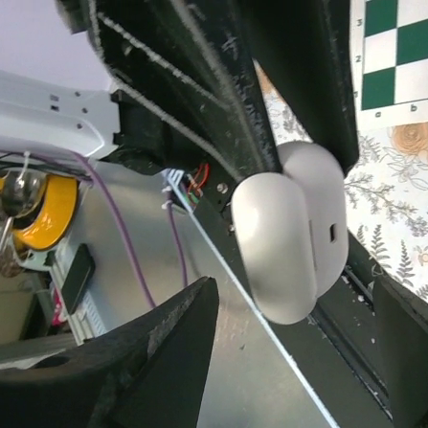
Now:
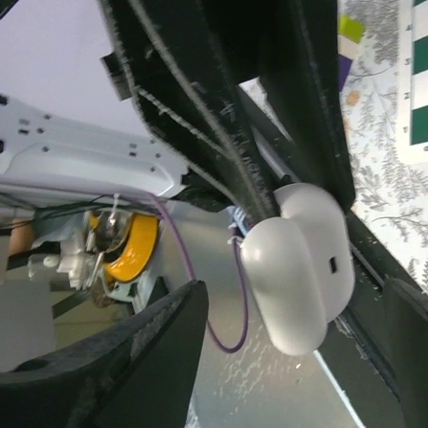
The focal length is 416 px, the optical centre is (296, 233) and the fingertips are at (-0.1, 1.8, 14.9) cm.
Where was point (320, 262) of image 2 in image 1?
[319, 230]
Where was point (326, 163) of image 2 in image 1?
[328, 117]
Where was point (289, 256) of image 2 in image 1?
[288, 221]
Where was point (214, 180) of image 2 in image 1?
[196, 135]
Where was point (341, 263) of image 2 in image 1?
[339, 232]
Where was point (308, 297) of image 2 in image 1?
[301, 267]
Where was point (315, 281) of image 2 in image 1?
[310, 249]
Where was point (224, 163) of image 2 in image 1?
[212, 113]
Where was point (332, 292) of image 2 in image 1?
[327, 263]
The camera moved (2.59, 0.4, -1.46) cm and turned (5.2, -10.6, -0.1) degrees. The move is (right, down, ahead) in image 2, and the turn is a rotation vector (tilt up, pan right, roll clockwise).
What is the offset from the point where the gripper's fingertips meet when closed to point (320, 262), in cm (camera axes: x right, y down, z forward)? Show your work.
In image 1: (319, 230)
Lens distortion: small
With the camera's turn undone = (319, 230) rotated by (-5.2, 10.6, 0.1) degrees = (398, 269)
Shift in x = 398 − 320 = 78 px
Pixels from centre = 398 − 296 = 102 px
Depth = (focal length × move right − pixels from centre × move ahead) / shift = (416 × 2.59 − 102 × (-1.46)) / 78 = (1077.44 − (-148.92)) / 78 = 1226.36 / 78 = 15.7 cm
Right of the camera = (x − centre x) × depth / focal length = (320 − 296) × 15.7 / 416 = 0.9 cm
Down from the camera = (y − centre y) × depth / focal length = (262 − 233) × 15.7 / 416 = 1.1 cm
Offset = (right, down, depth) − fingertips = (0.9, 1.1, 15.7) − (-0.1, 1.8, 14.9) = (1.0, -0.7, 0.8) cm
If I closed now, would that point be between the fingertips? maybe
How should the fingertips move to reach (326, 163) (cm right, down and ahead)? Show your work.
In image 1: (328, 117)
Lens distortion: small
With the camera's turn undone = (328, 117) rotated by (-5.2, 10.6, 0.1) degrees = (406, 154)
Shift in x = 406 − 326 = 80 px
Pixels from centre = 406 − 296 = 110 px
Depth = (focal length × move right − pixels from centre × move ahead) / shift = (416 × 2.59 − 110 × (-1.46)) / 80 = (1077.44 − (-160.6)) / 80 = 1238.04 / 80 = 15.5 cm
Right of the camera = (x − centre x) × depth / focal length = (326 − 296) × 15.5 / 416 = 1.1 cm
Down from the camera = (y − centre y) × depth / focal length = (163 − 233) × 15.5 / 416 = -2.6 cm
Offset = (right, down, depth) − fingertips = (1.1, -2.6, 15.5) − (-0.1, 1.8, 14.9) = (1.2, -4.4, 0.6) cm
If I closed now, would that point be between the fingertips? no
